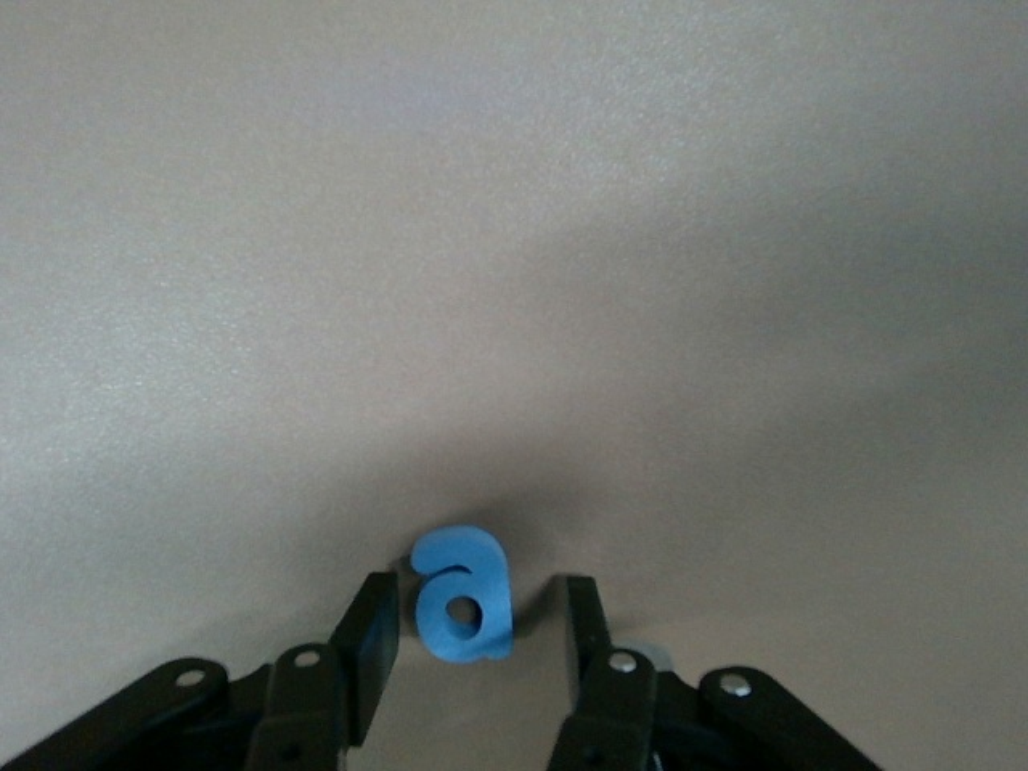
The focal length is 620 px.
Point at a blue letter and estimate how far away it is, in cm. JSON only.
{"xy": [461, 562], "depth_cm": 15.3}
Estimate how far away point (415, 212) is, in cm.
14.8
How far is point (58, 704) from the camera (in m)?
0.161
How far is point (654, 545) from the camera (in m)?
0.162
